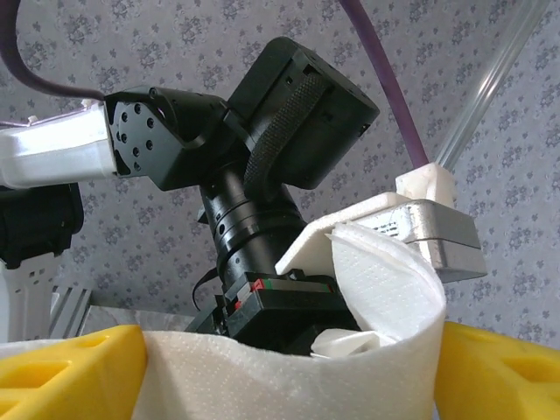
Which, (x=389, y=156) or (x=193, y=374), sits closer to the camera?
(x=193, y=374)

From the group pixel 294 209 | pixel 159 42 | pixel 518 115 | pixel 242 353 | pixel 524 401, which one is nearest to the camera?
pixel 524 401

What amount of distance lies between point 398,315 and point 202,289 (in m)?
0.826

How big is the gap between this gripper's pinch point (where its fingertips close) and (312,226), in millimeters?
56

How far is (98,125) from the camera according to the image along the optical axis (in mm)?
247

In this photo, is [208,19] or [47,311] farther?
[208,19]

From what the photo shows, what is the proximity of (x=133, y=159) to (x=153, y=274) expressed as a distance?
26.15 inches

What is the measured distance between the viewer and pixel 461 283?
74.7cm

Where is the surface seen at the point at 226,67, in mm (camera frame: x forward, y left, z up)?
(651, 105, 273)

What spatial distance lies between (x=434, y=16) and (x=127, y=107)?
0.712 meters

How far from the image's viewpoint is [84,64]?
596 millimetres

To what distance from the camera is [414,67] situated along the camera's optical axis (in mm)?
735

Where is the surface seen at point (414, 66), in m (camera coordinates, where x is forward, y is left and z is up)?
(0.734, -0.288, 0.310)

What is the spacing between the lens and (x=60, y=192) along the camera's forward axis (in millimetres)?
378

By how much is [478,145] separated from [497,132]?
0.163ft

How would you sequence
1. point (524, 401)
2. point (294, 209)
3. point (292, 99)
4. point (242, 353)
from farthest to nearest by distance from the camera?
point (294, 209), point (292, 99), point (242, 353), point (524, 401)

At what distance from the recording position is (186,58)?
0.628 metres

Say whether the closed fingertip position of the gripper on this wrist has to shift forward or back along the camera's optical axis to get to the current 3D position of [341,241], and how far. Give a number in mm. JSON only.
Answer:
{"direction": "forward", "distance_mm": 30}

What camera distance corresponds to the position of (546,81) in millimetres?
669

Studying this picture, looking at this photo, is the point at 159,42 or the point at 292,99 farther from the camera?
the point at 159,42

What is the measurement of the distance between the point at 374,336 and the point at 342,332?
0.019 metres

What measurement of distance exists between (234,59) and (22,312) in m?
0.524

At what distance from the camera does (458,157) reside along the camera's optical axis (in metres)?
0.827

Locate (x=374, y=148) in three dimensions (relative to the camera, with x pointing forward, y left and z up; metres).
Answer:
(0.803, -0.218, 0.146)

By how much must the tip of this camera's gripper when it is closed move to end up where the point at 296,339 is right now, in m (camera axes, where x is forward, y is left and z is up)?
(0.051, -0.005, -0.019)

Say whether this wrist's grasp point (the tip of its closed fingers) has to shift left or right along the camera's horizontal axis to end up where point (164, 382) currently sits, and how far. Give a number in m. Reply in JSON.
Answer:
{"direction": "left", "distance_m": 0.033}

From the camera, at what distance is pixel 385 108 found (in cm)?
76.2
